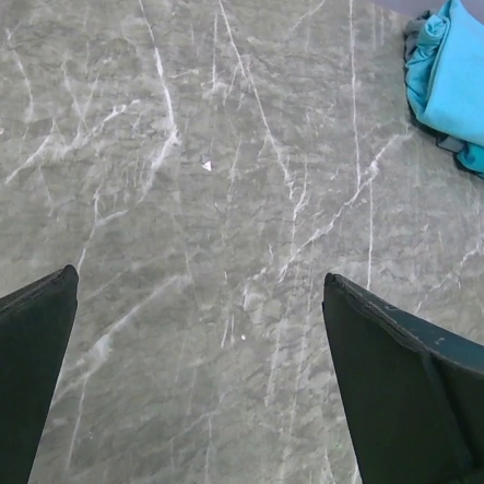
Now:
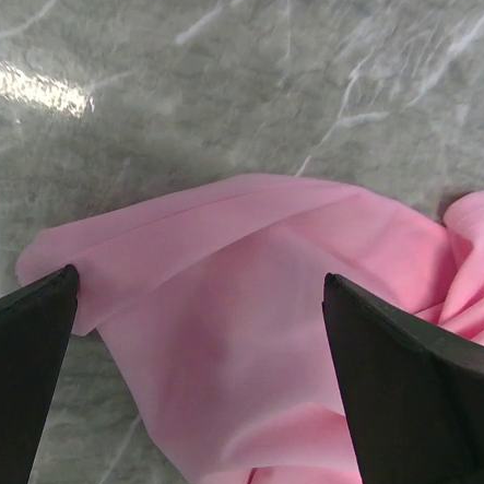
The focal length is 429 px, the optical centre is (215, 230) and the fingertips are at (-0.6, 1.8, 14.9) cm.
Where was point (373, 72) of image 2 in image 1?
[107, 191]
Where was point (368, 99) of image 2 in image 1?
[111, 206]
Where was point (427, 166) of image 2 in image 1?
[168, 231]
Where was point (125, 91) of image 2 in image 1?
out of view
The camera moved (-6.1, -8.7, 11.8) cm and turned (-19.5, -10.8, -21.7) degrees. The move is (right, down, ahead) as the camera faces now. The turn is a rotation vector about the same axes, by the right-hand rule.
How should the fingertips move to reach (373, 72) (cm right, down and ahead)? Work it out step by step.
In image 1: (107, 191)
Lens distortion: small
With the camera's turn undone = (107, 191) rotated by (19.5, 10.8, 21.7) degrees = (235, 13)
Shift in x = 235 - 373 = -138 px
Pixels from centre = 235 - 215 = 20 px
Depth = (focal length * move right - pixels from centre * move ahead) / shift = (429 * (-6.1) - 20 * 11.8) / (-138) = (-2616.9 - 236) / (-138) = -2852.9 / (-138) = 20.7 cm
Right of the camera = (x - centre x) * depth / focal length = (373 - 215) * 20.7 / 429 = 7.6 cm
Down from the camera = (y - centre y) * depth / focal length = (72 - 230) * 20.7 / 429 = -7.6 cm
Offset = (right, down, depth) - fingertips = (7.6, -7.6, 20.7) - (-0.6, 1.8, 14.9) = (8.2, -9.4, 5.8) cm
If I closed now, would that point be between the fingertips? no
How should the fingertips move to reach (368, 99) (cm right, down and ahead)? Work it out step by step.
In image 1: (111, 206)
Lens distortion: small
With the camera's turn undone = (111, 206) rotated by (19.5, 10.8, 21.7) degrees = (233, 31)
Shift in x = 233 - 368 = -135 px
Pixels from centre = 233 - 215 = 18 px
Depth = (focal length * move right - pixels from centre * move ahead) / shift = (429 * (-6.1) - 18 * 11.8) / (-135) = (-2616.9 - 212.4) / (-135) = -2829.3 / (-135) = 21.0 cm
Right of the camera = (x - centre x) * depth / focal length = (368 - 215) * 21.0 / 429 = 7.5 cm
Down from the camera = (y - centre y) * depth / focal length = (99 - 230) * 21.0 / 429 = -6.4 cm
Offset = (right, down, depth) - fingertips = (7.5, -6.4, 21.0) - (-0.6, 1.8, 14.9) = (8.1, -8.2, 6.1) cm
If I closed now, would that point be between the fingertips? no
